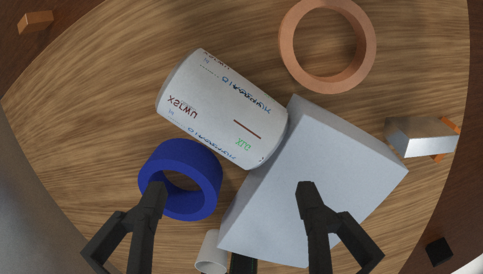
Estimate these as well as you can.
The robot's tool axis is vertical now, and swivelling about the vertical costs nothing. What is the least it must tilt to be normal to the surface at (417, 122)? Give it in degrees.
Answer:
90 deg
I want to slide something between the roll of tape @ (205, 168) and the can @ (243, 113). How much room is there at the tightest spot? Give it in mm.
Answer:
34 millimetres
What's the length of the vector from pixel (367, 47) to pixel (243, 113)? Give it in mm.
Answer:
140 millimetres
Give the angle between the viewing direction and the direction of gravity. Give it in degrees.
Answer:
29 deg
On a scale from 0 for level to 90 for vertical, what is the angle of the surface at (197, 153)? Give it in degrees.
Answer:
90 deg
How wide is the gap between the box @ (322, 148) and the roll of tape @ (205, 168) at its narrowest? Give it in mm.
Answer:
27 millimetres
